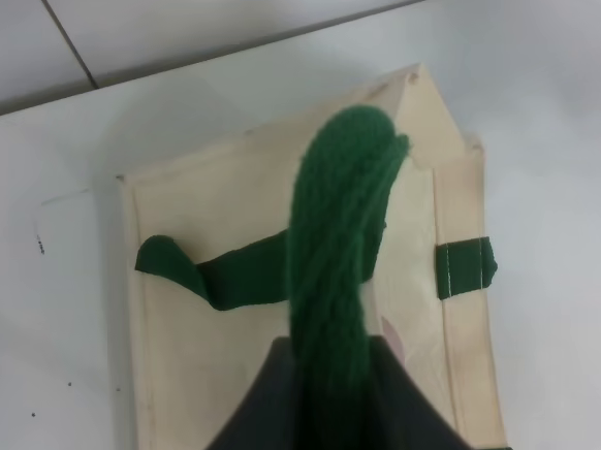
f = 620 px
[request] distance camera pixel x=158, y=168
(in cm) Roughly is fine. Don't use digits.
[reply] forty-seven centimetres
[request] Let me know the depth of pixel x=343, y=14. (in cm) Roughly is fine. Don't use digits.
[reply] fifty-five centimetres
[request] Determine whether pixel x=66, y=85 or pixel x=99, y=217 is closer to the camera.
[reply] pixel x=99, y=217
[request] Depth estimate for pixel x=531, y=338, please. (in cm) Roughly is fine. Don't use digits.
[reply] forty-three centimetres
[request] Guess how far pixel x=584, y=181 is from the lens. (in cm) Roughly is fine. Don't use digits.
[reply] forty-seven centimetres
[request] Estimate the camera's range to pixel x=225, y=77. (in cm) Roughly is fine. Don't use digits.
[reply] fifty centimetres
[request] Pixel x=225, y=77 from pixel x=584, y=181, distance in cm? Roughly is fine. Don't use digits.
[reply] twenty-nine centimetres
